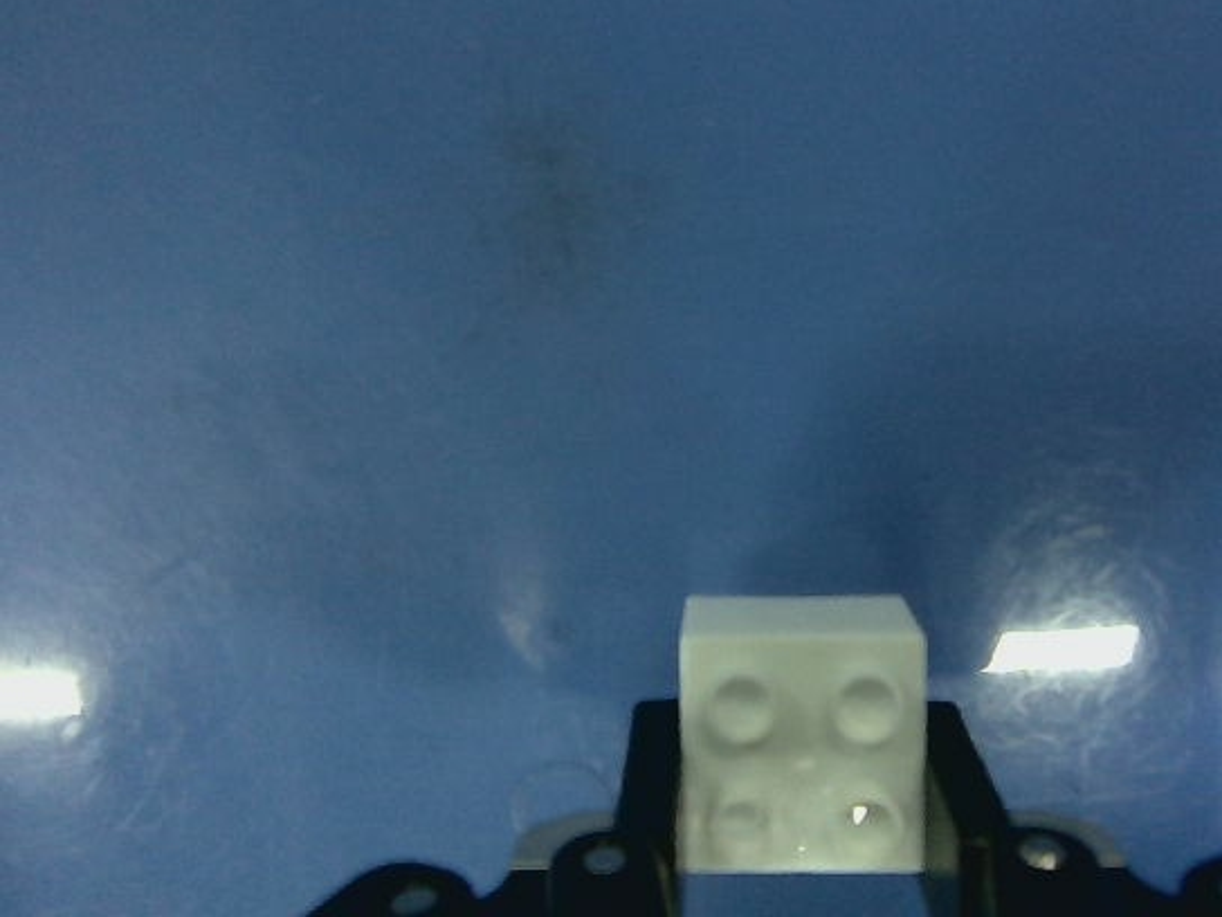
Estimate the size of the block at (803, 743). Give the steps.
Actual span ~ 3.5 cm
Opposite edges: (803, 598), (803, 870)
Span in the image = 870 - 598 = 272 px
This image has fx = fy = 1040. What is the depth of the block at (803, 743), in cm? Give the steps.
Distance = focal length * actual span / span in the image = 1040 * 3.5 / 272 = 13.4 cm
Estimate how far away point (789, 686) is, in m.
0.137
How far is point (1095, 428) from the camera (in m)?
0.153
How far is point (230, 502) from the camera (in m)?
0.152
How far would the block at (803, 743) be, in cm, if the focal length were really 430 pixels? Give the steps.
Distance = focal length * actual span / span in the image = 430 * 3.5 / 272 = 5.5 cm
